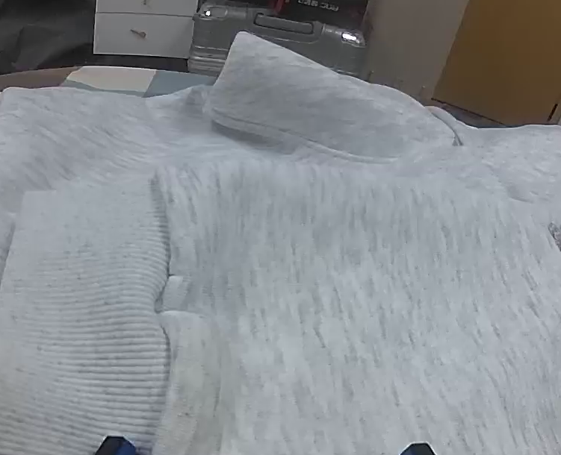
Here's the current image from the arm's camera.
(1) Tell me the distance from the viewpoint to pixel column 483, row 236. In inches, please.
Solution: 7.9
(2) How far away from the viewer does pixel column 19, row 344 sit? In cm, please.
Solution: 11.9
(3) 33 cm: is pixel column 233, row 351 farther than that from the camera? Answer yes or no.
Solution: No
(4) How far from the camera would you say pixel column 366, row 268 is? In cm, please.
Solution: 17.5
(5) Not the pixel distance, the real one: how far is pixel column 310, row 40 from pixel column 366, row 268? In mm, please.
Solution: 1114
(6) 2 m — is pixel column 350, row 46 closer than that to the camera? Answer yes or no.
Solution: Yes
